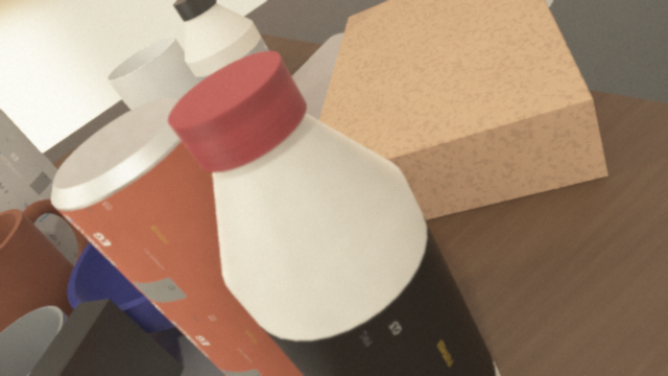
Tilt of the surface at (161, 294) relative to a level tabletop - 90°
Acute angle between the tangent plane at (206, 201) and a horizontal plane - 90°
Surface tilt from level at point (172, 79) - 88°
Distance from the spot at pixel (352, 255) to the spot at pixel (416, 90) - 18.9 centimetres
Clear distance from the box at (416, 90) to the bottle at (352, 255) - 7.4 centimetres
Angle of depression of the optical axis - 32°
